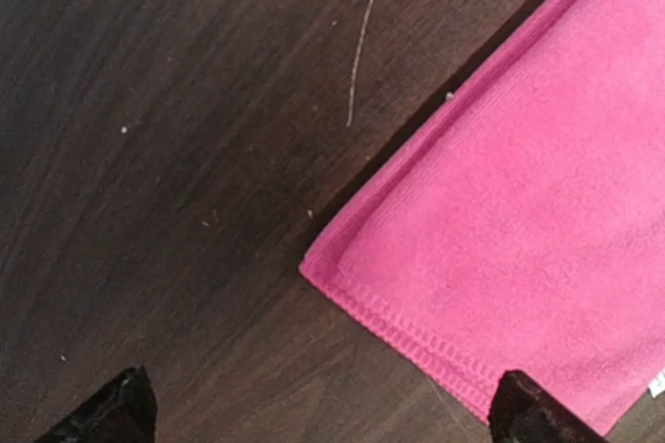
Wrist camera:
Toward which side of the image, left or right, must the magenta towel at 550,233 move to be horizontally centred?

left

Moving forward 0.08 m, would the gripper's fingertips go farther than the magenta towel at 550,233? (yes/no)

yes

